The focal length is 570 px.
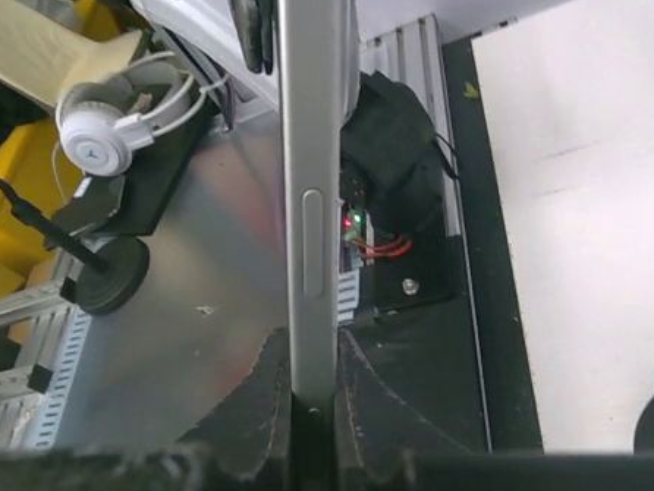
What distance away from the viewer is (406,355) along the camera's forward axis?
46.2 centimetres

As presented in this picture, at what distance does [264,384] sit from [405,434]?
0.107 feet

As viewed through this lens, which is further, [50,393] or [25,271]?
[25,271]

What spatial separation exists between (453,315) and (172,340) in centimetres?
31.0

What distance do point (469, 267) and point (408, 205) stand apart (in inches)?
2.92

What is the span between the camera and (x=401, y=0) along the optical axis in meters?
0.715

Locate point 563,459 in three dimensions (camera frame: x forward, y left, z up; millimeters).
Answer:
(33, -14, -13)

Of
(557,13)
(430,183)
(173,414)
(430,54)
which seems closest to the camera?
(430,183)

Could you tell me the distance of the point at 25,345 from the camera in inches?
29.12

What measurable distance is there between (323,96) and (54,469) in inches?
2.09

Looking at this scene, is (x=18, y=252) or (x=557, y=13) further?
(x=18, y=252)

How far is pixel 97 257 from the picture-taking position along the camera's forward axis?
71.1cm

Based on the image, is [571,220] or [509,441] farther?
[571,220]

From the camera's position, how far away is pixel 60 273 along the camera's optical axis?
0.778 m

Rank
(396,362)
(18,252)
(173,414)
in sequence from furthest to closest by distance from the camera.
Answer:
(18,252) → (173,414) → (396,362)

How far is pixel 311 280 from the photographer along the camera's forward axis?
85 mm

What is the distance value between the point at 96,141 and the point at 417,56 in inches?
16.95

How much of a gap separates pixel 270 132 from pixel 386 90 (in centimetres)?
33.4

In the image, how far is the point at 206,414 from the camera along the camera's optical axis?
528 millimetres

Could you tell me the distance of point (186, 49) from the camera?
0.716 m

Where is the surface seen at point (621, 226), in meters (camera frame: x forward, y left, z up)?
(0.444, -0.228, 0.014)

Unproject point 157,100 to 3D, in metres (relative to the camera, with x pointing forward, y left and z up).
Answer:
(0.854, 0.251, 0.214)

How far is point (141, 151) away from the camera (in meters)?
0.854
